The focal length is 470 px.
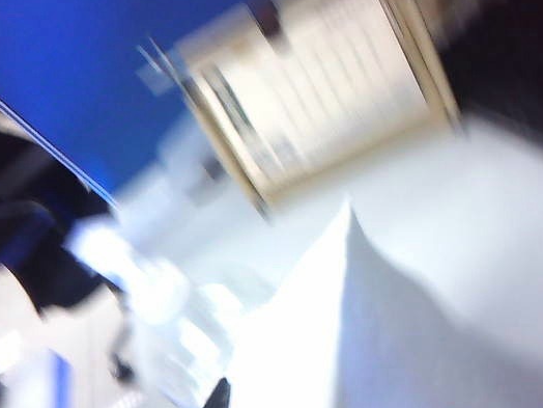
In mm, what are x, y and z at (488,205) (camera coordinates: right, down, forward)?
(146, 1, 317)

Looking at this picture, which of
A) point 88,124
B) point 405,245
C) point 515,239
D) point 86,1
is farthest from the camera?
point 88,124

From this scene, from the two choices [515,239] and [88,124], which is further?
[88,124]

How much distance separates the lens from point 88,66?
55.2 centimetres

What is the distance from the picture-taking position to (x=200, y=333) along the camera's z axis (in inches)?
9.96

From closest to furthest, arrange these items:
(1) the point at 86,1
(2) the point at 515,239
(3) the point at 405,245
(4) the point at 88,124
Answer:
(2) the point at 515,239 < (3) the point at 405,245 < (1) the point at 86,1 < (4) the point at 88,124

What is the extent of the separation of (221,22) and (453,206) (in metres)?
0.379

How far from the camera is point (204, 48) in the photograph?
0.390 meters

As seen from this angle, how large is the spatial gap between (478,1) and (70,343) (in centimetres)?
179.1

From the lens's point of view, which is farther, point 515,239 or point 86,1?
point 86,1

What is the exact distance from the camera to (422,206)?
13.70 inches

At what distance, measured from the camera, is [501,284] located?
27.5 centimetres

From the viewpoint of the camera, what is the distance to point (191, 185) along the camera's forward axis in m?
0.532

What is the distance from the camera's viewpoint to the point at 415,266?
316 mm

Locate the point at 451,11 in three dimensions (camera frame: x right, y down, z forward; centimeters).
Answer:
(18.3, -19.5, 47.8)

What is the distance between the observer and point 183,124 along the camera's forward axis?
62.0 centimetres

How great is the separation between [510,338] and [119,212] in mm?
485

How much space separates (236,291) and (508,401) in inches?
5.86

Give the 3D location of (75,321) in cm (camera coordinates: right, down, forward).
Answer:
(-76.8, 45.8, 186.7)

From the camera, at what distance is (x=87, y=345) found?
1.717 metres

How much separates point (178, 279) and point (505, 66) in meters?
0.280

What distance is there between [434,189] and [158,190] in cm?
35.3
